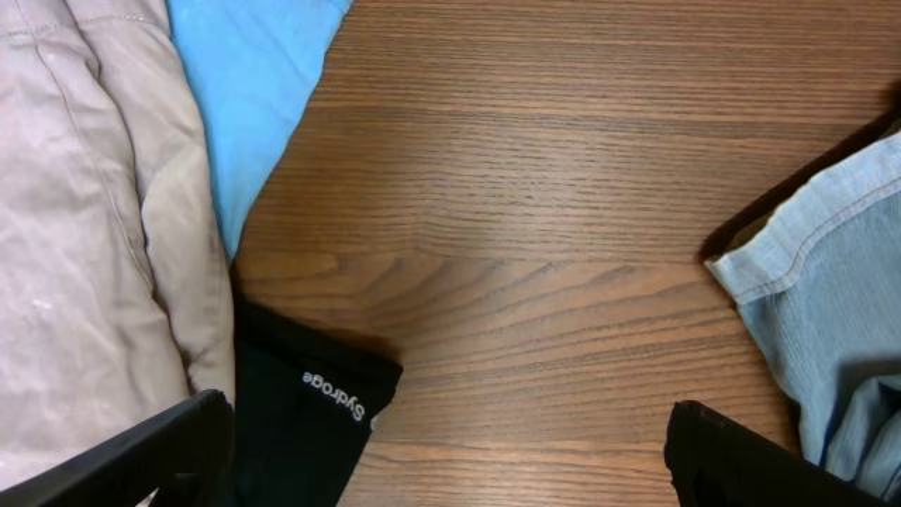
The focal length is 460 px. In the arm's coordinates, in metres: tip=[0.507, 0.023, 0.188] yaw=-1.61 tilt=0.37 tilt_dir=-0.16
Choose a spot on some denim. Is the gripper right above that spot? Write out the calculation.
Denim: pixel (811, 276)
Spot straight below the gripper: (436, 279)
Error right in the picture ≈ 0.243 m
Error up in the picture ≈ 0.003 m
Picture right, in the arm's axes = (cos(yaw), sin(yaw)) = (cos(-1.61), sin(-1.61)) = (-0.039, -0.999)
Picture up, in the arm's axes = (-sin(yaw), cos(yaw)) = (0.999, -0.039)
Move = error right · picture right + error up · picture up = 0.243 · (-0.039, -0.999) + 0.003 · (0.999, -0.039) = (-0.006, -0.243) m
New position = tip + move = (0.507, 0.023) + (-0.006, -0.243) = (0.501, -0.220) m
Length of the move = √((-0.006)² + (-0.243)²) = 0.243 m
Lined up (within 0.02 m)? 0.243 ≥ 0.02, so no
